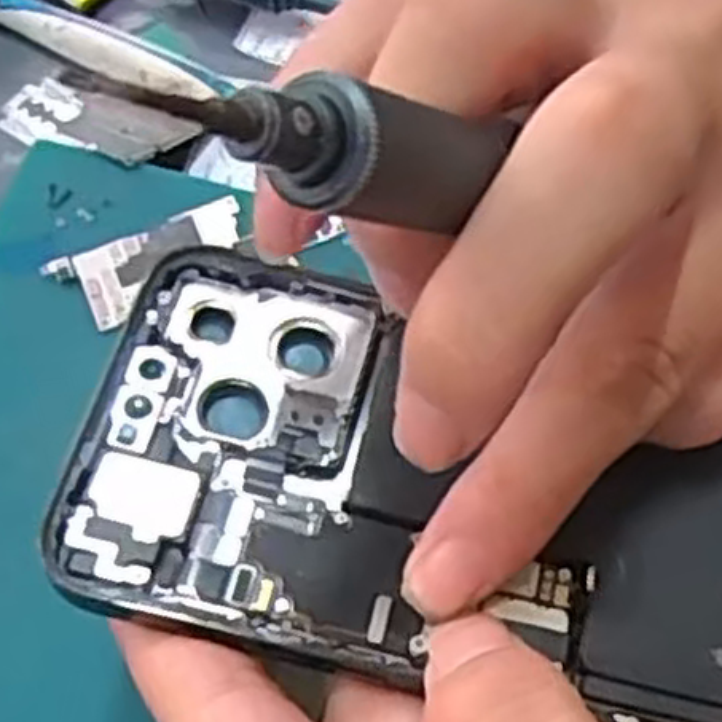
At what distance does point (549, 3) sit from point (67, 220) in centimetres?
18.0

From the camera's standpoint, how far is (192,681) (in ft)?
0.611

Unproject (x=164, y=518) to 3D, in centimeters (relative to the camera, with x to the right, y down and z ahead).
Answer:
(-3.5, 2.8, 20.5)

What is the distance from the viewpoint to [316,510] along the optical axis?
0.685 ft

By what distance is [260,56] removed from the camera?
1.169 feet

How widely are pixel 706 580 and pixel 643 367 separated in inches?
1.82

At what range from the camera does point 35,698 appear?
0.253m

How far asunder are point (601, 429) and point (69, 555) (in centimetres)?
9.4

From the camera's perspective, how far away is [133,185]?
314 mm

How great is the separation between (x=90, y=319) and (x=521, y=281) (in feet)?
0.573

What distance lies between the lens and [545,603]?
20.3 cm

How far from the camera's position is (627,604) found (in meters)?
0.202

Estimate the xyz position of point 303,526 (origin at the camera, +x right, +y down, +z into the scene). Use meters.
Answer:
(-0.010, 0.030, 0.206)

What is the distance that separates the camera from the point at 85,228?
0.310m

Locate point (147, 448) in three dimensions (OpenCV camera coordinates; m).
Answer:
(-0.039, 0.016, 0.214)

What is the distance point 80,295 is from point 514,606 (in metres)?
0.152

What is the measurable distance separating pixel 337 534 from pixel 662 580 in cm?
6.0

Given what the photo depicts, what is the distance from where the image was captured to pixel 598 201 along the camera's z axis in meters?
0.148
